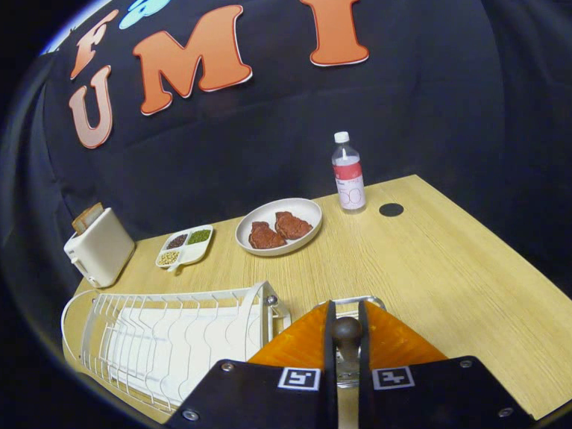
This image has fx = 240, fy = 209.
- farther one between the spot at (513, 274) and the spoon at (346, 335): the spot at (513, 274)
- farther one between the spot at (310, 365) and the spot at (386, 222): the spot at (386, 222)
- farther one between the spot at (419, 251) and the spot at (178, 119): the spot at (178, 119)
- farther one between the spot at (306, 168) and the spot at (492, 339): the spot at (306, 168)
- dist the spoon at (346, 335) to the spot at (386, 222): 0.37 m
